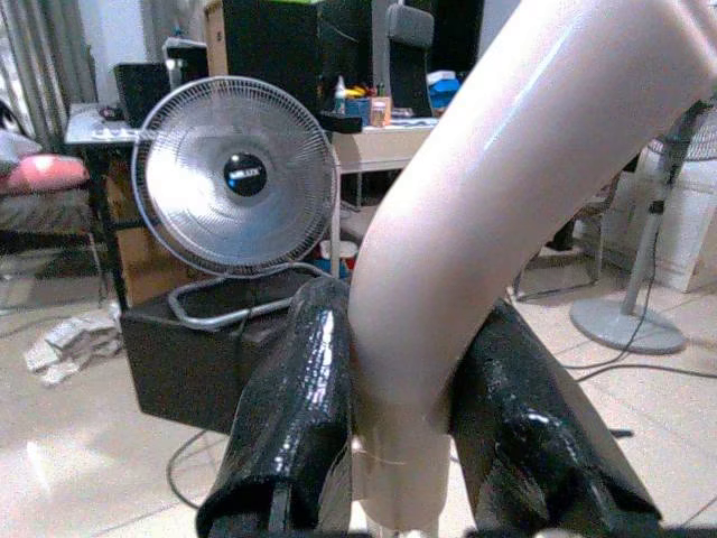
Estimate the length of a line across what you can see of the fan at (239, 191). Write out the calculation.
Real span ≈ 49.2 cm
Edges: (204, 80), (276, 308)
Apparent span = √((276 - 204)² + (308 - 80)²) = 239 px
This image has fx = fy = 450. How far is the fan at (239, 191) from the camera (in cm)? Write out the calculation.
Depth = focal length × real span / apparent span = 450 × 49.2 / 239 = 92.6 cm
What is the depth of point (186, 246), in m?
0.914
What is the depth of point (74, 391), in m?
1.153
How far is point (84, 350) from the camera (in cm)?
125.8
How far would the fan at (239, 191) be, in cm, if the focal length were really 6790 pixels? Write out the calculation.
Depth = focal length × real span / apparent span = 6790 × 49.2 / 239 = 1397.8 cm
